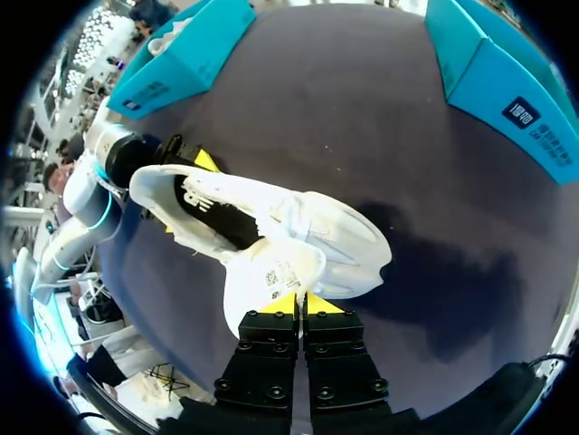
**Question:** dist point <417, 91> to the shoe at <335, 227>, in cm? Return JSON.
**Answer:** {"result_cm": 23.7}

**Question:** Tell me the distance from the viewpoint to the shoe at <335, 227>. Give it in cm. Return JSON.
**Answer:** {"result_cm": 14.6}

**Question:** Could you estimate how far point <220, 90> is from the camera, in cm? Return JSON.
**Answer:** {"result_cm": 26.4}

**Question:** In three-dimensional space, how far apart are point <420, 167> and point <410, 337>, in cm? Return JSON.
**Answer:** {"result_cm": 21.3}

